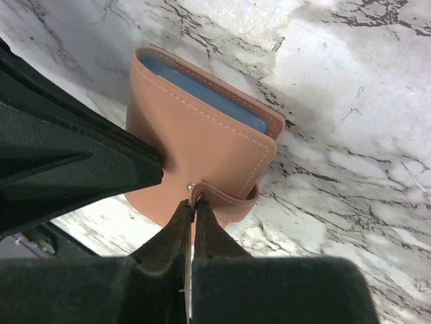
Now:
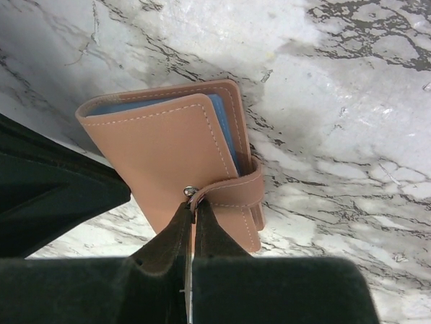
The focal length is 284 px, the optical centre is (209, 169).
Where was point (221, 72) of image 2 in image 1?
[233, 38]
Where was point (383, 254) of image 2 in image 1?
[403, 279]
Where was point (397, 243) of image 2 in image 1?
[420, 267]
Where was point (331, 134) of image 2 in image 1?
[346, 120]
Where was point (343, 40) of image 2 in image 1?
[364, 3]
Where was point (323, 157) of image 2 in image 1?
[336, 146]
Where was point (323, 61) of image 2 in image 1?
[340, 29]
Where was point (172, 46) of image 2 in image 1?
[186, 7]
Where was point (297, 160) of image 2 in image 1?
[308, 148]
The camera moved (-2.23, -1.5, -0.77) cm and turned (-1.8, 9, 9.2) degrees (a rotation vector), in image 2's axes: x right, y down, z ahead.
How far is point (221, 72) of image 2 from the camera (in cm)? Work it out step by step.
Same point in image 1: (233, 38)
Lens distortion: small
With the camera's turn undone = (233, 38) rotated by (1.8, -9, -9.2) degrees = (166, 28)
Disparity in x = 166 - 221 = -55 px
Pixels from centre = 166 - 209 = -43 px
Depth = (focal length · move right - pixels from centre · move ahead) / disparity = (284 · (-2.23) - (-43) · (-0.77)) / (-55) = (-633.32 - 33.11) / (-55) = -666.43 / (-55) = 12.1 cm
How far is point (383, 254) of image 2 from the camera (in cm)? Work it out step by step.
Same point in image 1: (403, 279)
Lens distortion: small
With the camera's turn undone = (403, 279) rotated by (1.8, -9, -9.2) degrees = (355, 234)
Disparity in x = 355 - 383 = -28 px
Pixels from centre = 355 - 209 = 146 px
Depth = (focal length · move right - pixels from centre · move ahead) / disparity = (284 · (-2.23) - 146 · (-0.77)) / (-28) = (-633.32 - (-112.42)) / (-28) = -520.9 / (-28) = 18.6 cm
